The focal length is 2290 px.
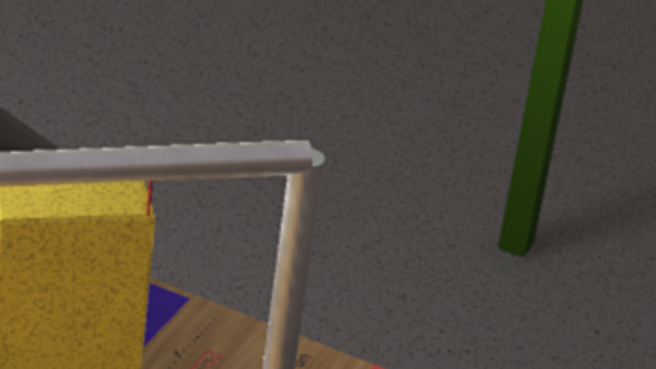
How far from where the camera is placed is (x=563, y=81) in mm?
2549

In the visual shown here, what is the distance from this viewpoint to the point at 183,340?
1439mm

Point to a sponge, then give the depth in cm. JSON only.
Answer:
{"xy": [64, 295], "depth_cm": 102.3}

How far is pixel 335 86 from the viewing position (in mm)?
2936

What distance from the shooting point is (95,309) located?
1.03 metres

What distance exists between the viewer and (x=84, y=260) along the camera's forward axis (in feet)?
3.33

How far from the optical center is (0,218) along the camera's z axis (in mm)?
995
